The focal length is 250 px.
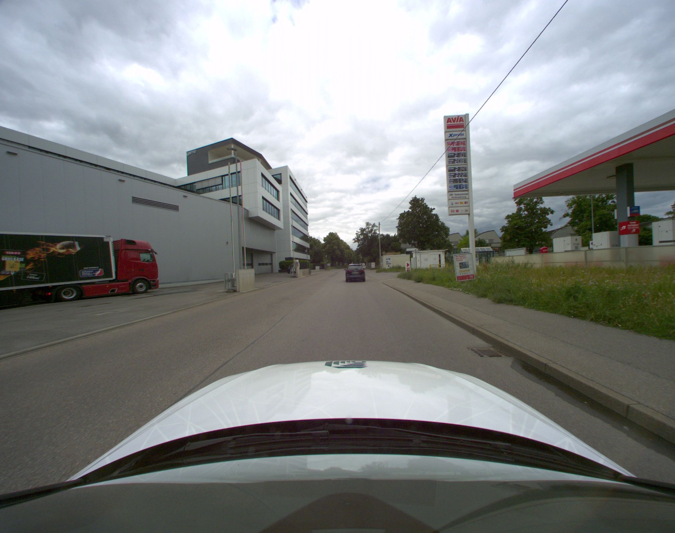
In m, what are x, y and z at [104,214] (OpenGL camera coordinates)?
(-18.43, 3.91, -19.60)

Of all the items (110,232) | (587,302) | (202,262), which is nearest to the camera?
(587,302)

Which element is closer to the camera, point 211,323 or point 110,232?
point 211,323

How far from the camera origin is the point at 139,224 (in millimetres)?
21756

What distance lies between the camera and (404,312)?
7.90 meters

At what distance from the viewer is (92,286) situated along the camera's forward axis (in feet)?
51.5

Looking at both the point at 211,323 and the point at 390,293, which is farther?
the point at 390,293

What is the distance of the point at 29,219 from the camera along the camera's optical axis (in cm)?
1605

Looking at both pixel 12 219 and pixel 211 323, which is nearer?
pixel 211 323

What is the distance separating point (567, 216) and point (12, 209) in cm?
9442

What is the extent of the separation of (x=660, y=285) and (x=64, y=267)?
24308 mm

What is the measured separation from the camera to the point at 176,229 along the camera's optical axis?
2486cm

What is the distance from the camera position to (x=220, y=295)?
14.0m

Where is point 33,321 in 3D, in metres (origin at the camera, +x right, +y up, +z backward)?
(-10.38, -1.87, -8.49)

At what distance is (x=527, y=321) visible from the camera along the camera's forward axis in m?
5.53

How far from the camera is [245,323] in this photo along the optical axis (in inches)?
277

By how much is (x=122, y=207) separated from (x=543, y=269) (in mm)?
28880

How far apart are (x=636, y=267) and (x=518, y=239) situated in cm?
5483

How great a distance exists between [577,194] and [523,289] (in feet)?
43.0

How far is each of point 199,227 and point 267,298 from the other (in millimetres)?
19436

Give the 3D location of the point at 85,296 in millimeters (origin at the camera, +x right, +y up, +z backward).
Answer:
(-15574, -1874, -15324)

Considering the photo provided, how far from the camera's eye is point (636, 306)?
4.85m

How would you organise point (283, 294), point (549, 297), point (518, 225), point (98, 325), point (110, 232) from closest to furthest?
point (549, 297)
point (98, 325)
point (283, 294)
point (110, 232)
point (518, 225)
